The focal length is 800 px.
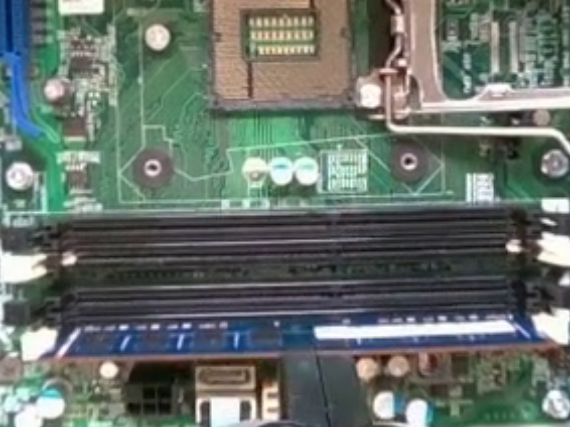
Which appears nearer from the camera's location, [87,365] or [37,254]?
[37,254]

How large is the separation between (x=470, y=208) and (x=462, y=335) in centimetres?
3.7

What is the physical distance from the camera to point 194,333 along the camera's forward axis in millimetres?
224

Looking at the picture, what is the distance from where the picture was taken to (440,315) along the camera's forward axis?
0.235m

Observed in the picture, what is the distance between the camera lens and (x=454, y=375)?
0.797 feet

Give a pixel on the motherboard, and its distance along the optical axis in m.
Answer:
[141, 105], 0.229 m

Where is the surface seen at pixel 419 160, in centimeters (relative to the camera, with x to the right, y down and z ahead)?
(3.9, -1.6, 23.4)

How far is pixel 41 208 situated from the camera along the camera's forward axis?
0.758ft

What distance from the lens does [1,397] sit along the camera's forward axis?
0.239 m

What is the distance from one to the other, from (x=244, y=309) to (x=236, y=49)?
2.95 inches

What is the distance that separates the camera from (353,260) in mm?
232

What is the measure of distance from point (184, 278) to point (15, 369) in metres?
0.057

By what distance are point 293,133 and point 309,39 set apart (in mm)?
28

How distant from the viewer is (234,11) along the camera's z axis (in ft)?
0.738

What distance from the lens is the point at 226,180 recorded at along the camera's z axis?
0.233 meters

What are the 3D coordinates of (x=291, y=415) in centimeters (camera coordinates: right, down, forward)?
(0.1, 3.3, 13.7)
